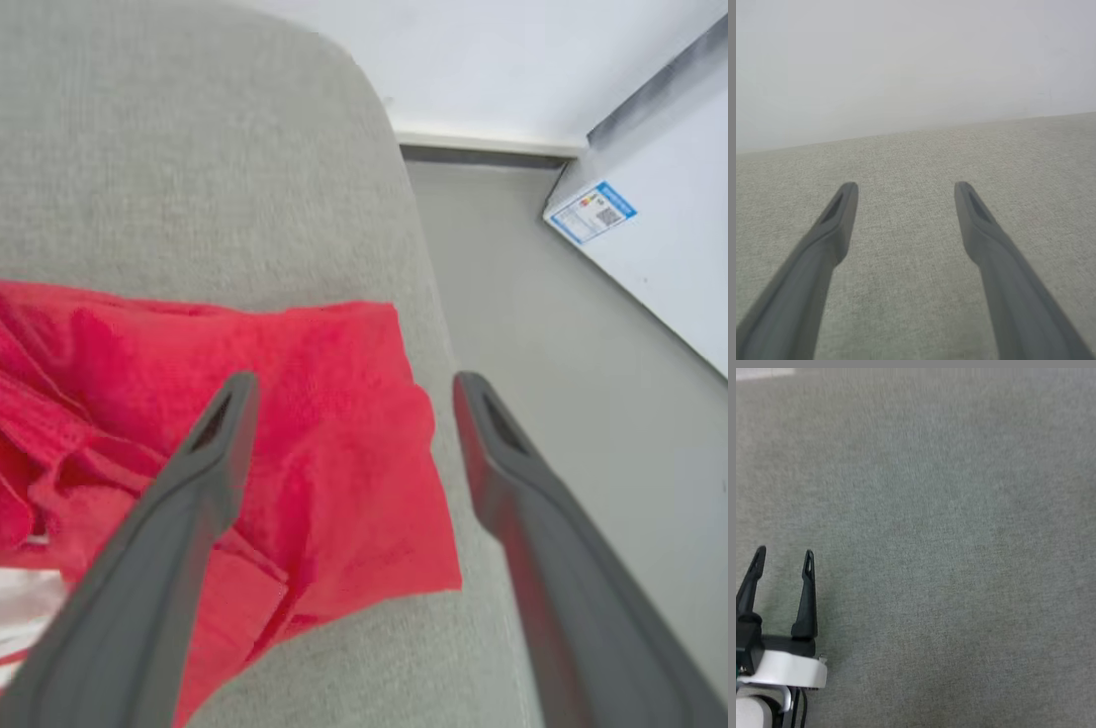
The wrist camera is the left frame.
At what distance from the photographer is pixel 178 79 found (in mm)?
278

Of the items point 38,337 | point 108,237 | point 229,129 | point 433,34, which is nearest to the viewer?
point 38,337

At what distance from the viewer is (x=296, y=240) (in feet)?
0.873

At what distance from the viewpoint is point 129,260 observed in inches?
8.87

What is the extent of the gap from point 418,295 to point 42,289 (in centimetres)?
18.6

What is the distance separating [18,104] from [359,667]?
1.017 feet

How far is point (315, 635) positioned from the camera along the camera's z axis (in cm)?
21.2

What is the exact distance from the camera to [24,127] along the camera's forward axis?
22.9 centimetres

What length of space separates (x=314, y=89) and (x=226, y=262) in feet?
0.494

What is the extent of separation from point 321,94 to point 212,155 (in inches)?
3.87

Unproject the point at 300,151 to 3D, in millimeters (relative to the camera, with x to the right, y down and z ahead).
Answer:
(-38, -127, 292)

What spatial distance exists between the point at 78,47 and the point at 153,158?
0.280 feet

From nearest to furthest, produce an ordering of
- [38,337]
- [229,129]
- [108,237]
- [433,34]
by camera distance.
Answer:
[38,337]
[108,237]
[229,129]
[433,34]

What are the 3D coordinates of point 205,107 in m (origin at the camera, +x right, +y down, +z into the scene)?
(-0.091, -0.146, 0.276)

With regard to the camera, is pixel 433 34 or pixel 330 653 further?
pixel 433 34

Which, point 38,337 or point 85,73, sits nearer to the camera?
point 38,337

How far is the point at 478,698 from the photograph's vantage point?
0.763ft

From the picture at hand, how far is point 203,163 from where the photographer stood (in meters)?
0.261

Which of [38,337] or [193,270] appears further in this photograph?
[193,270]

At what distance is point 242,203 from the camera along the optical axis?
10.28 inches

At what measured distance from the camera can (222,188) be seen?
10.22 inches

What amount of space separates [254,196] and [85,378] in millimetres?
132

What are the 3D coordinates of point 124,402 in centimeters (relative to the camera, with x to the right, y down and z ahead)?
(-9.4, 1.5, 19.0)
